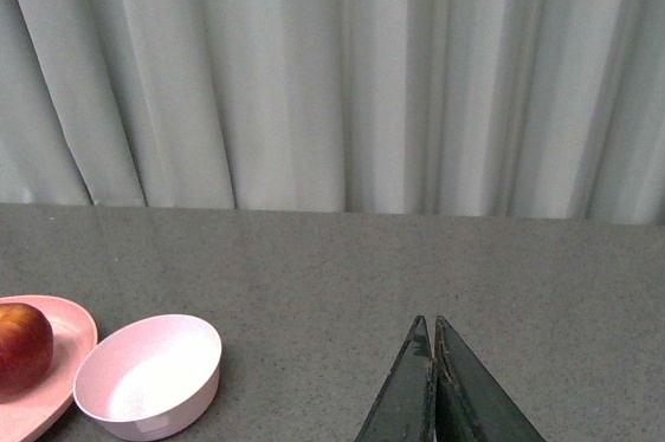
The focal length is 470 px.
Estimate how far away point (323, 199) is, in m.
0.730
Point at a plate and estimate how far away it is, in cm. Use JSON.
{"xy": [27, 416], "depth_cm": 41.0}
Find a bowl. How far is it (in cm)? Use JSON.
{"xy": [146, 382], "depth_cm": 43.3}
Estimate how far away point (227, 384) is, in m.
0.447
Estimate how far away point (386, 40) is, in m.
0.613
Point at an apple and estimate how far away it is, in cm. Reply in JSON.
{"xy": [25, 325], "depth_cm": 41.3}
